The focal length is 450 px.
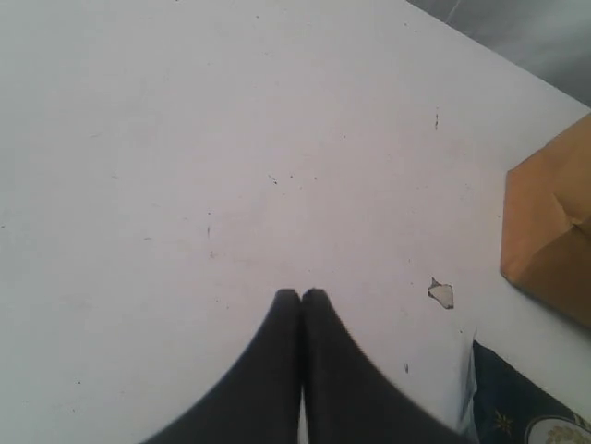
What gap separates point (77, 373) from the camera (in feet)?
0.639

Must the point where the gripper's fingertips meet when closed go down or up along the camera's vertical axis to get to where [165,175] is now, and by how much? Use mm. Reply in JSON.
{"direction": "up", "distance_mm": 48}

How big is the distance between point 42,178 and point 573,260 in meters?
0.339

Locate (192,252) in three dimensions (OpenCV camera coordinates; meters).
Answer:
(-0.057, 0.028, 0.255)

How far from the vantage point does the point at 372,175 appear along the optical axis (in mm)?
370

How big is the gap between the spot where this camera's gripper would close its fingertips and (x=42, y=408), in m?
0.129

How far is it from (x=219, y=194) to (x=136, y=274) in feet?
0.255

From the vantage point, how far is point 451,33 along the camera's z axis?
645mm

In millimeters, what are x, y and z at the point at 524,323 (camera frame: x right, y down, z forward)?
(169, 89, 336)

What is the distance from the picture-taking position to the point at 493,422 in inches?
9.55

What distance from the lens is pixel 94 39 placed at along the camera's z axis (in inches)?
13.02

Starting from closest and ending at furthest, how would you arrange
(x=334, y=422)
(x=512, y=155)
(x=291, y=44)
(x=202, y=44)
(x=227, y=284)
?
(x=334, y=422), (x=227, y=284), (x=202, y=44), (x=291, y=44), (x=512, y=155)

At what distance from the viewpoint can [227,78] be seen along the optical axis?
368 mm

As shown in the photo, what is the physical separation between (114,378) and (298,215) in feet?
0.497

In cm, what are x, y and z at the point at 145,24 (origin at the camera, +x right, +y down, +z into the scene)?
(-11.9, -14.1, 36.6)

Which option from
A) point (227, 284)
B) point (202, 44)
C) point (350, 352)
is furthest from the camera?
point (202, 44)

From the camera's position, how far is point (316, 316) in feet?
0.323

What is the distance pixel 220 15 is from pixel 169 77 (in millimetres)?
114

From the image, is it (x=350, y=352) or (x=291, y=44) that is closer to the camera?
(x=350, y=352)

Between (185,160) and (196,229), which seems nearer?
(196,229)

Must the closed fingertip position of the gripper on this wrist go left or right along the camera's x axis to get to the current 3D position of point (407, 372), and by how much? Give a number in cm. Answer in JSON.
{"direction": "right", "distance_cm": 6.4}

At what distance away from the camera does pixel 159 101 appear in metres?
0.319

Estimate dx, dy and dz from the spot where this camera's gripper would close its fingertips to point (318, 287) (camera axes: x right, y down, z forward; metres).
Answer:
(0.013, 0.021, 0.157)

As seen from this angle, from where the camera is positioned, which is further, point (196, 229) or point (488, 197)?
point (488, 197)

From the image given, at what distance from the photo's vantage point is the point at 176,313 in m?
0.229

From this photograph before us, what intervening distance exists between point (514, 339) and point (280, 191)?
0.194 m

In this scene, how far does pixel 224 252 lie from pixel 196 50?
0.192 m
